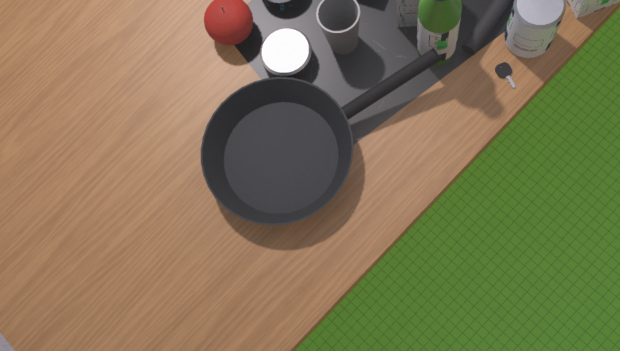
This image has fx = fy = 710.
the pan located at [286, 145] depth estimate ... 1.133 m.
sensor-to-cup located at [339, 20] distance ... 1.150 m.
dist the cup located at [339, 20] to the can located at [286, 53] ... 0.102 m.
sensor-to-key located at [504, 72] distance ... 1.118 m.
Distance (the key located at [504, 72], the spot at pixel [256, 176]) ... 0.426 m.
